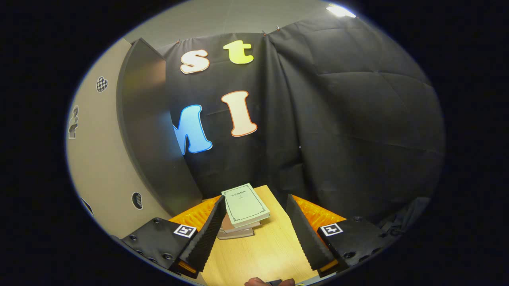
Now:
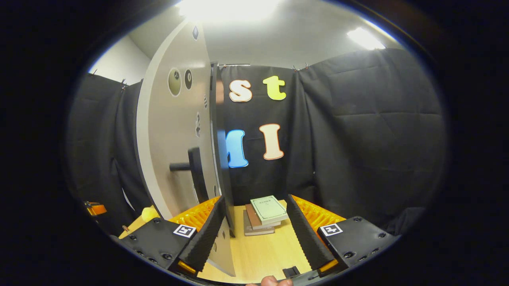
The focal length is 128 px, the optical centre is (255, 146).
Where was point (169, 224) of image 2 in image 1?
on the gripper
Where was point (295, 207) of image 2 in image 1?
on the gripper
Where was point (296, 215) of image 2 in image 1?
on the gripper
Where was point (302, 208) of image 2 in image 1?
on the gripper
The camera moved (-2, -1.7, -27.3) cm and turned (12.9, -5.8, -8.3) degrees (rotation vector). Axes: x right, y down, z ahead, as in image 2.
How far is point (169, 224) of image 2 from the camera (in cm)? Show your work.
Match in image 1: it moves with the camera, so can't triangulate
Depth ~ 6.1 cm
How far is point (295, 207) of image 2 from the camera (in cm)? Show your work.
Match in image 1: it moves with the camera, so can't triangulate
Depth ~ 11.0 cm
